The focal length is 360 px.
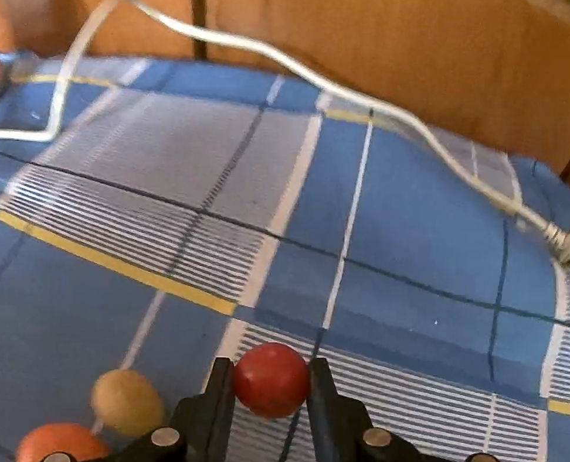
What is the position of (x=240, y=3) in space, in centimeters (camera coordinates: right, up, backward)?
(-3.5, 20.0, -26.7)

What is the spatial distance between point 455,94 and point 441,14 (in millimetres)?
72

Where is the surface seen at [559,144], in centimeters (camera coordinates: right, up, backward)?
(25.8, 9.0, -26.1)

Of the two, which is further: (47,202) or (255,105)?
(255,105)

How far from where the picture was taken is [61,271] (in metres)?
0.155

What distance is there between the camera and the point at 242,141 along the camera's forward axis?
0.228 meters

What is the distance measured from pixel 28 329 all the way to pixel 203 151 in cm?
14.6

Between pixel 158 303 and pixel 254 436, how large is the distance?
0.073 metres

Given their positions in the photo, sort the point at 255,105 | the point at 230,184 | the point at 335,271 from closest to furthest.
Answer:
the point at 335,271 → the point at 230,184 → the point at 255,105

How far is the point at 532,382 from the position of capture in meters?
0.147

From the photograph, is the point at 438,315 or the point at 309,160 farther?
the point at 309,160

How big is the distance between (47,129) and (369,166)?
0.233m

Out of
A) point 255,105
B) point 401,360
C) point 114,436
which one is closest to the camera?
point 114,436

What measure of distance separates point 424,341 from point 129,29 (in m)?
0.370

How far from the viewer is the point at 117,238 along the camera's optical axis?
0.172 metres

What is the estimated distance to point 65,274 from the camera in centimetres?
15.5

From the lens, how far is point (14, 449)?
0.098m

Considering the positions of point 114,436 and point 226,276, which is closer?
point 114,436

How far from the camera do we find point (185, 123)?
237 millimetres

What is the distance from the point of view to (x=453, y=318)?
0.167 metres

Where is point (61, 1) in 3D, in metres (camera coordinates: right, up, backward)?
(-0.239, 0.265, -0.281)

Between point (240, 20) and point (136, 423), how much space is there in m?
0.308

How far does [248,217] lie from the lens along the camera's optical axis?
0.191 metres
